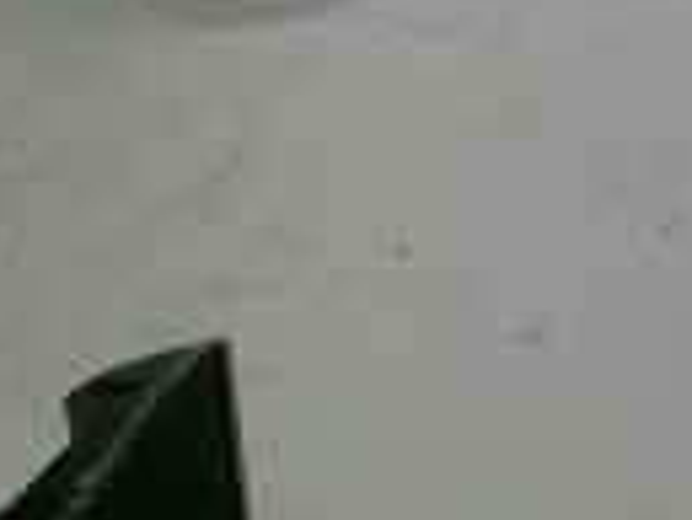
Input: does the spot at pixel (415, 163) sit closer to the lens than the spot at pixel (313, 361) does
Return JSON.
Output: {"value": false}
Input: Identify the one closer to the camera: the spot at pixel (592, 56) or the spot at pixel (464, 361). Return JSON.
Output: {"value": "spot at pixel (464, 361)"}
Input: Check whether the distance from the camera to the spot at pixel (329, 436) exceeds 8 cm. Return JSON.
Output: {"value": true}
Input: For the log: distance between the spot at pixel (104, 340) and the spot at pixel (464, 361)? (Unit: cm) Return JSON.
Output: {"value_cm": 5.9}
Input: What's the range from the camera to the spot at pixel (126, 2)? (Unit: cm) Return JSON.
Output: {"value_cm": 29.2}
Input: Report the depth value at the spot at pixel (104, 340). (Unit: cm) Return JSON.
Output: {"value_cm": 19.5}
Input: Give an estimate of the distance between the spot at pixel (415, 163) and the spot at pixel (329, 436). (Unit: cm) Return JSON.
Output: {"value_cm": 6.7}
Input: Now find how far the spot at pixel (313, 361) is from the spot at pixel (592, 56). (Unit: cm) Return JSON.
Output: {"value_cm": 9.5}
